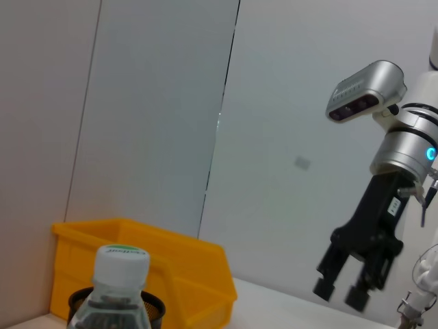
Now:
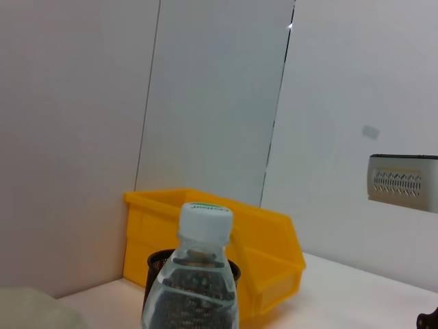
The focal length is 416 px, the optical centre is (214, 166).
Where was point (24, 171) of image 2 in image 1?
out of view
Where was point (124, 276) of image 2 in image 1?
[50, 311]
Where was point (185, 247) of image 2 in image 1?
[99, 292]
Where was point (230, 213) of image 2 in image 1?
[146, 256]
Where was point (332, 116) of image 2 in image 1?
[267, 147]
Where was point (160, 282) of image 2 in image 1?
[73, 325]
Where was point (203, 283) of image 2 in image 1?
[115, 327]
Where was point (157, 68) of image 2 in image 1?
[92, 99]
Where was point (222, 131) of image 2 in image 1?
[159, 160]
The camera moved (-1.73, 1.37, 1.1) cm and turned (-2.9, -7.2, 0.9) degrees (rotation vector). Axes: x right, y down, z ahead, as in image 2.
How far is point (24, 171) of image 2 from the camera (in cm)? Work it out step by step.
Same point in image 1: out of view, so can't triangulate
Depth ≈ 42.6 cm
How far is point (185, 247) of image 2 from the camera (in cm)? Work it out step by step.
Same point in image 1: (99, 292)
Lens distortion: small
Corrected for the turn = (99, 292) rotated by (2.9, 7.2, -0.9) degrees = (157, 268)
Parallax in x = 157 - 185 = -28 px
Pixels from centre = 157 - 214 = -57 px
Depth = (focal length × move right - pixels from centre × move ahead) / parallax = (416 × (-1.73) - (-57) × 1.1) / (-28) = (-719.68 - (-62.7)) / (-28) = -656.98 / (-28) = 23.5 cm
